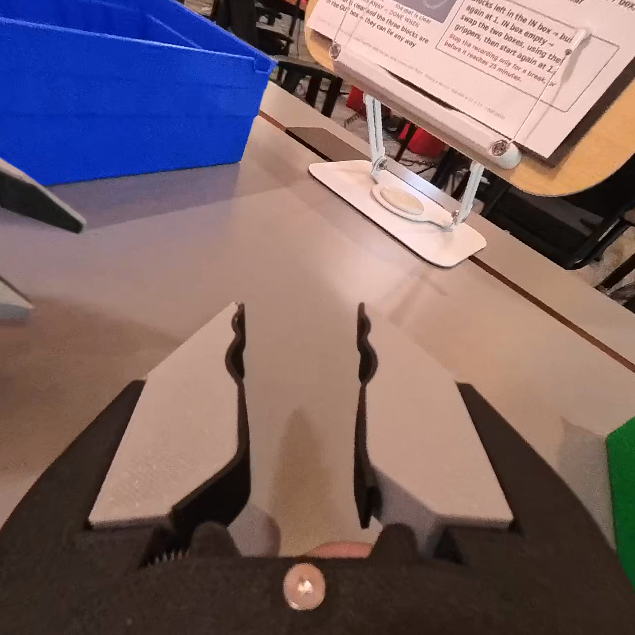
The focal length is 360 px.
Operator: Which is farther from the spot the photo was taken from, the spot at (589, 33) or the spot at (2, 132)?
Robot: The spot at (589, 33) is more distant.
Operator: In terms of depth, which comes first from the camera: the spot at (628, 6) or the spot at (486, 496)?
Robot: The spot at (486, 496) sits closer.
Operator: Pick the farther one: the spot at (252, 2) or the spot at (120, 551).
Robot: The spot at (252, 2) lies farther out.
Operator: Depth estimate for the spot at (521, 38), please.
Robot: It's 12.1 in away.
